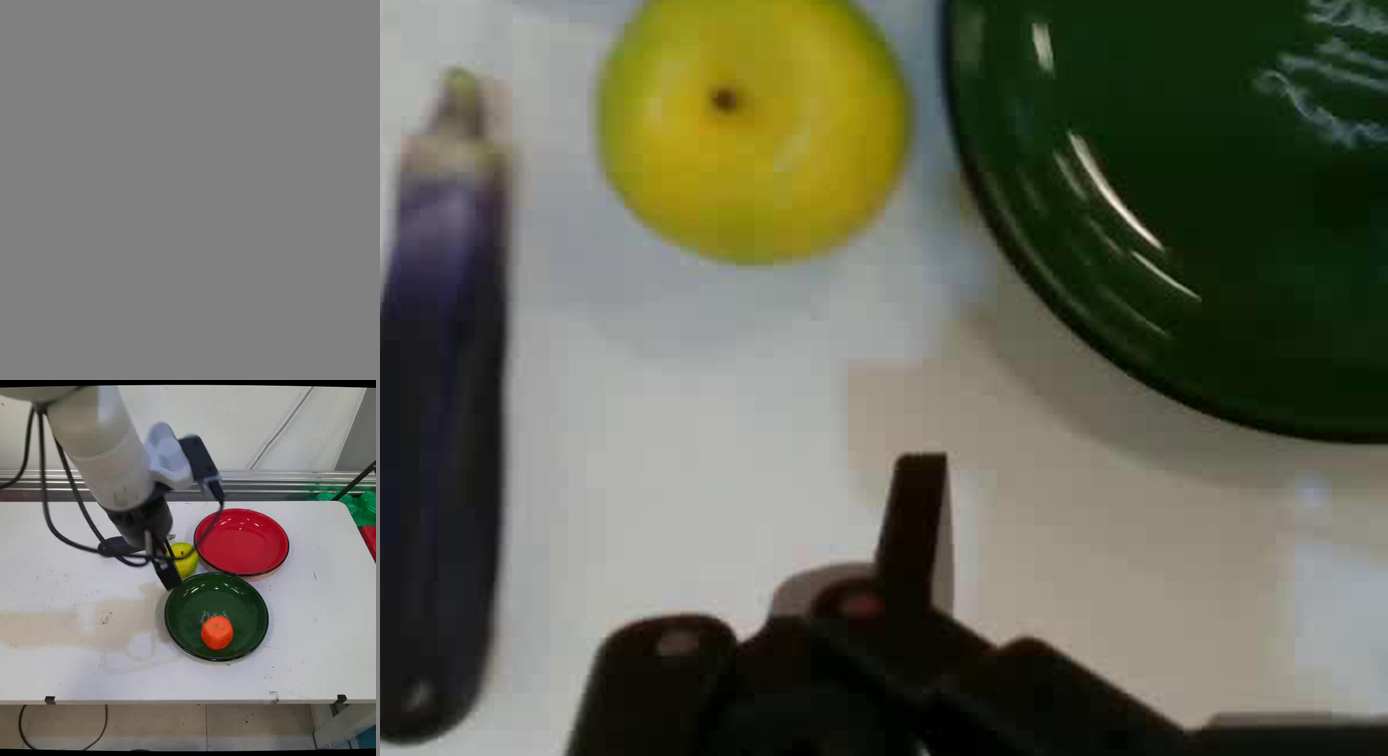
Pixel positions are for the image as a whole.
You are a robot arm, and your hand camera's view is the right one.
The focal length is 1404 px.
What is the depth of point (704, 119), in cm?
36.2
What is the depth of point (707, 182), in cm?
36.3
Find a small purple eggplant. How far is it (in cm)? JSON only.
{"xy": [423, 436], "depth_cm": 43.6}
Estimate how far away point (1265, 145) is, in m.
0.396
